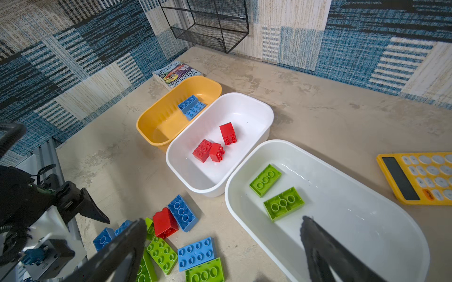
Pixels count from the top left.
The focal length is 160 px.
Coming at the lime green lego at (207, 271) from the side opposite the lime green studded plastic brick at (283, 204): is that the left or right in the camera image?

left

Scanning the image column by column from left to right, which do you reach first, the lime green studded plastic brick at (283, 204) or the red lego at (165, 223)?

the red lego

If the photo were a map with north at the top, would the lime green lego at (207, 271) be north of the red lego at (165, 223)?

no

